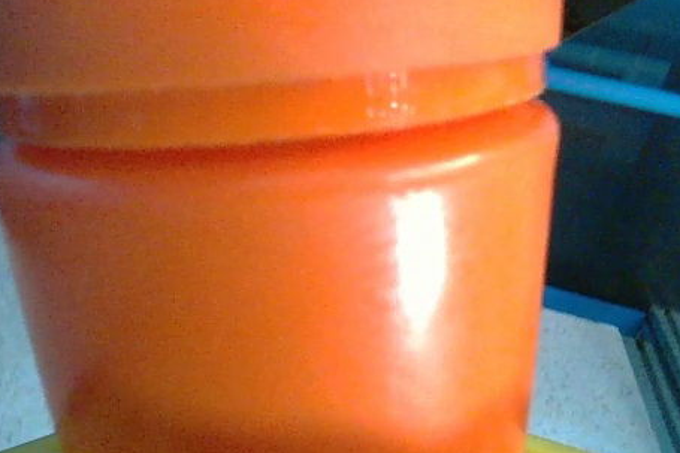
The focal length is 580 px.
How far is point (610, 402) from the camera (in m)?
0.47
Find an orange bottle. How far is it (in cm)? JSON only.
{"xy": [272, 168], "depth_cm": 4.1}
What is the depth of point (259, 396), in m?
0.04
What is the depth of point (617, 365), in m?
0.52
